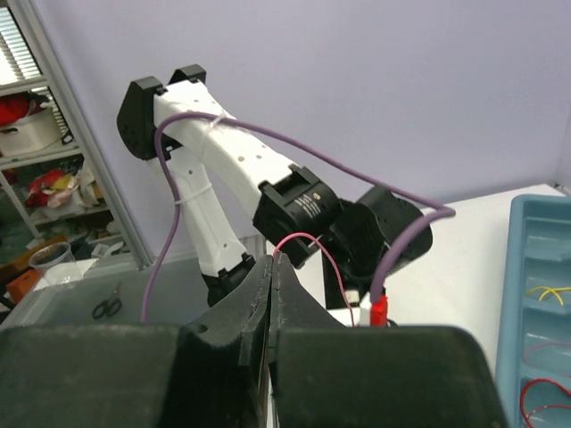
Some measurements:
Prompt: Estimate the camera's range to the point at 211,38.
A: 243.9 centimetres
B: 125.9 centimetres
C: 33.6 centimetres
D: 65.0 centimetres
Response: D: 65.0 centimetres

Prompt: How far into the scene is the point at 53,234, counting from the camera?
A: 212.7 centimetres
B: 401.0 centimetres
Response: A: 212.7 centimetres

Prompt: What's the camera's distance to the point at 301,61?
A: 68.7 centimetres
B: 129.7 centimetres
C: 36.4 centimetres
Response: A: 68.7 centimetres

